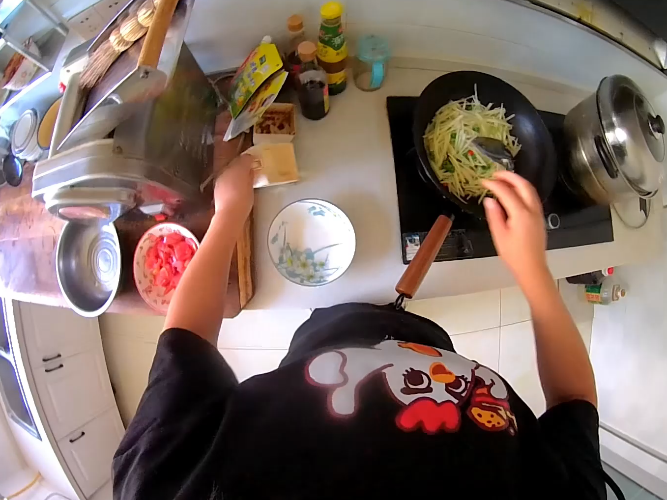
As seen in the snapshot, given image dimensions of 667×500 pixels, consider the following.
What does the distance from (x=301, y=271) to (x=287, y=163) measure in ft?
0.748

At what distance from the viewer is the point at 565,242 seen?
73.3 centimetres

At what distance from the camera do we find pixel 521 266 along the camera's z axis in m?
0.318

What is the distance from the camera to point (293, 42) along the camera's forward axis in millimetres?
491

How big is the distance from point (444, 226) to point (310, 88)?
372 millimetres

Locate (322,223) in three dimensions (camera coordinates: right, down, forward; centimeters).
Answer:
(-2.3, -5.7, 64.6)

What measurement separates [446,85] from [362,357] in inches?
23.14

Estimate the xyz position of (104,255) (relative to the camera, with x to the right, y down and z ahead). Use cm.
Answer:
(-57.4, 2.3, 59.9)

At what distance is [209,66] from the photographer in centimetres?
60.3

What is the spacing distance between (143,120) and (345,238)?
0.438 m

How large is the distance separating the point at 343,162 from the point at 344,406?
55.7 centimetres

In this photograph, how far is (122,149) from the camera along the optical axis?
0.306m

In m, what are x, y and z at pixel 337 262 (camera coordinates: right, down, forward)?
(0.007, 0.025, 0.634)

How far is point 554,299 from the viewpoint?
0.300m

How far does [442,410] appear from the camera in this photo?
0.203 metres

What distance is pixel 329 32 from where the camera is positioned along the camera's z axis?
45.4 centimetres

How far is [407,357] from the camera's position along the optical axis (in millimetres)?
250
